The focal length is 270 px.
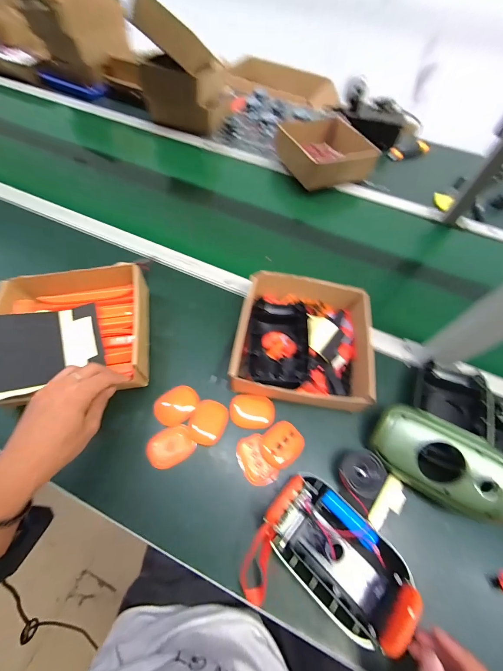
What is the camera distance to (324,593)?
0.296 m

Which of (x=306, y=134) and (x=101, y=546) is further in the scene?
(x=101, y=546)

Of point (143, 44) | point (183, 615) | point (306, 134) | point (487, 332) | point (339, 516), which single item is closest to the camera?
point (339, 516)

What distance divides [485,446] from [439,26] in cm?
245.7

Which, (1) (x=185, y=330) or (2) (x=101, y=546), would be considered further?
(2) (x=101, y=546)

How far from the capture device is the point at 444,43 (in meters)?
1.584

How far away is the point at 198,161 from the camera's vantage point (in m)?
0.866

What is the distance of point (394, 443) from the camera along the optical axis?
0.364m

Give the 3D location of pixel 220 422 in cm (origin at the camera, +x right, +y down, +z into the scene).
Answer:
(-4.7, 12.9, 39.7)

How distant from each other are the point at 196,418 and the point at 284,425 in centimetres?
13.2

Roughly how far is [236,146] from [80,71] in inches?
23.23

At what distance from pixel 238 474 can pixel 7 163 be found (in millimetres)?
1560

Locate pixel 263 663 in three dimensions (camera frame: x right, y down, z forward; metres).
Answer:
(0.017, 0.474, 0.386)

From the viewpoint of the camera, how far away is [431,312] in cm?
61.2

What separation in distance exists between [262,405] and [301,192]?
2.231 feet

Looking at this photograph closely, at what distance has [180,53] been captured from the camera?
672 millimetres

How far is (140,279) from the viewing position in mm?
439

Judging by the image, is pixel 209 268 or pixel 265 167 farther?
pixel 265 167

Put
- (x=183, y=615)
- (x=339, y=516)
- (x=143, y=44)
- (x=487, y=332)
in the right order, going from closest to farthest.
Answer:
(x=339, y=516), (x=487, y=332), (x=183, y=615), (x=143, y=44)

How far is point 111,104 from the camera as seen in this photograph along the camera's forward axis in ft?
3.002

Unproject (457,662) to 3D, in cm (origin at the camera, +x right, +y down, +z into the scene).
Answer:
(18.2, 28.7, 23.5)

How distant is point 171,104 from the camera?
0.770 meters

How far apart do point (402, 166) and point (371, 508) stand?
1.034 meters
